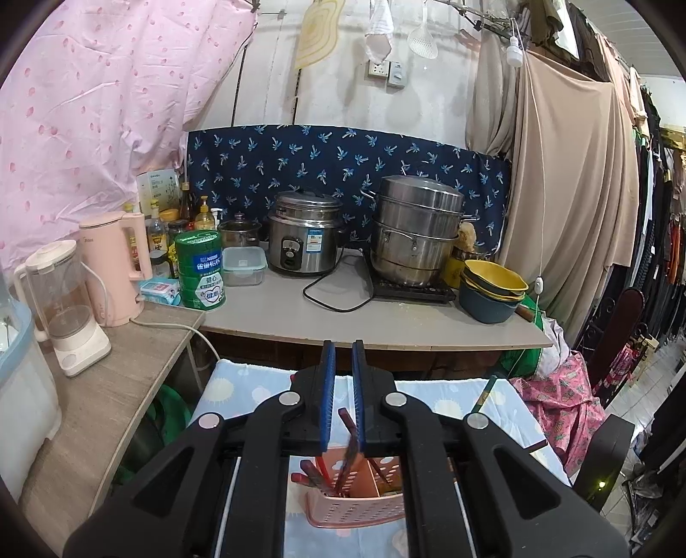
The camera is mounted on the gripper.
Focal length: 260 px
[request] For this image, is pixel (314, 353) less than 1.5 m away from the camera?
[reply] Yes
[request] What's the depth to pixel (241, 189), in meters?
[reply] 1.031 m
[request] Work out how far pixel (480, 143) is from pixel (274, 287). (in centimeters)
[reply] 109.5 cm
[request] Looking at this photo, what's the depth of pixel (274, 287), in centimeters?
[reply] 78.6 cm
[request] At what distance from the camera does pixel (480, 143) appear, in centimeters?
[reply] 99.7 cm
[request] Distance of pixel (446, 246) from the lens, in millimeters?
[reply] 780 mm
